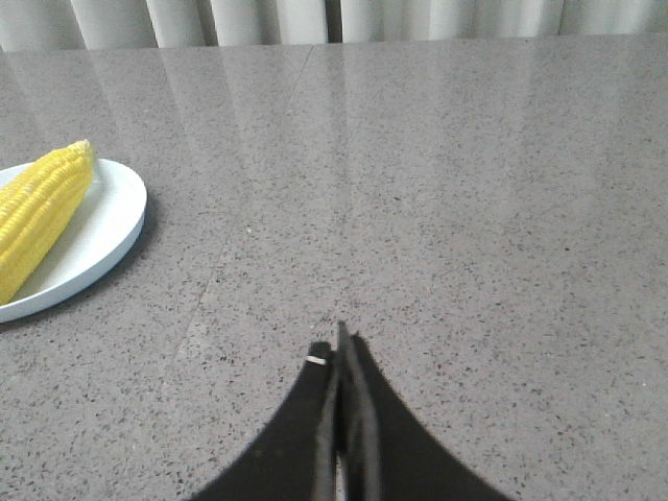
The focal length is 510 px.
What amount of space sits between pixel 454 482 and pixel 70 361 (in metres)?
0.29

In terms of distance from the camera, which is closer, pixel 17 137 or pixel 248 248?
pixel 248 248

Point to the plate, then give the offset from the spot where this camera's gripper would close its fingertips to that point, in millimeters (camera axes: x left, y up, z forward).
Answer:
(101, 231), offset (177, 37, 276)

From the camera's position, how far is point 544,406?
256 millimetres

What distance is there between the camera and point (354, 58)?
643mm

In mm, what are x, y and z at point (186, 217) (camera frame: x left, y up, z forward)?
(114, 16, 405)

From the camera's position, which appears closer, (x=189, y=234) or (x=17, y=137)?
(x=189, y=234)

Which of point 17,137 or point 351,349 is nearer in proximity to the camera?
point 351,349

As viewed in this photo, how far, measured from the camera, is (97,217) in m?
0.41

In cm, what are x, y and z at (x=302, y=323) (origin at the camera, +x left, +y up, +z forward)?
(1.7, -5.1, 30.9)

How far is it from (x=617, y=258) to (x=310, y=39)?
0.51 metres

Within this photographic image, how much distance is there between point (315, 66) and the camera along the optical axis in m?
0.63

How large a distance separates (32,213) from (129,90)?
30.8 cm

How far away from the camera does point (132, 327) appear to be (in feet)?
1.04

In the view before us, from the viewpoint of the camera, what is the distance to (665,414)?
24.8cm

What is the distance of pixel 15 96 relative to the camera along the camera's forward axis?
624mm

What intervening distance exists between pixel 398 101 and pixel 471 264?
0.26 m

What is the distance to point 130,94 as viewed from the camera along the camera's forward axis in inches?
23.79
